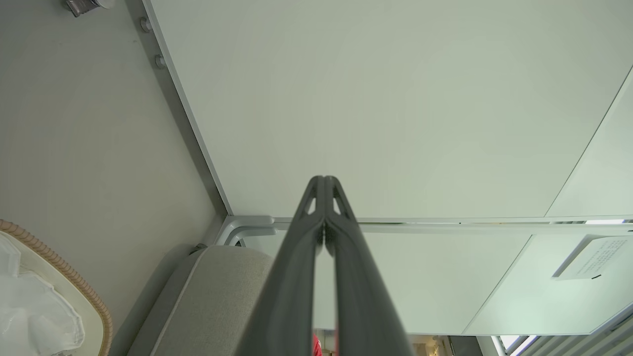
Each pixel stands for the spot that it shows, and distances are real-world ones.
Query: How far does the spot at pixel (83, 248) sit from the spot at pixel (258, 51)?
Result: 0.552 meters
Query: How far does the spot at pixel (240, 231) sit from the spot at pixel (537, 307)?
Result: 1.389 meters
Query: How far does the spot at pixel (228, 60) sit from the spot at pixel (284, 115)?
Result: 0.190 meters
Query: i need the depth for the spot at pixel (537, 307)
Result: 1.060 meters
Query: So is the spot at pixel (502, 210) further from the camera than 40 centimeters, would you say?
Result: yep
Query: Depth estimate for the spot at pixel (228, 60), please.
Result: 0.587 meters
